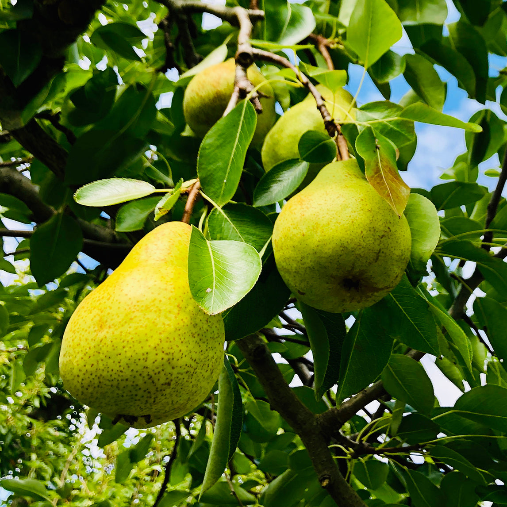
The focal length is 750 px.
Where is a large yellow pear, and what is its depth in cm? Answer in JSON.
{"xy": [143, 337], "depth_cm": 33.2}
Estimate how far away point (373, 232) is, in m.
0.363
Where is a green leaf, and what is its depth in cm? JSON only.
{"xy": [224, 427], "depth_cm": 39.7}
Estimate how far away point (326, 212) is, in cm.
36.9
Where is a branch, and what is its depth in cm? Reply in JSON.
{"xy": [316, 96], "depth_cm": 41.7}
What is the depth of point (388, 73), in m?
0.478
